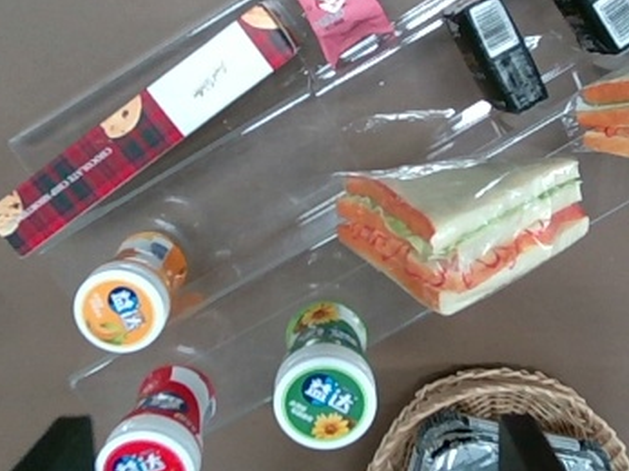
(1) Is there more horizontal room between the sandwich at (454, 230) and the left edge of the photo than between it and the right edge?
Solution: Yes.
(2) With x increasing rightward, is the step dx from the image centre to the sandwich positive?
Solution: Yes.
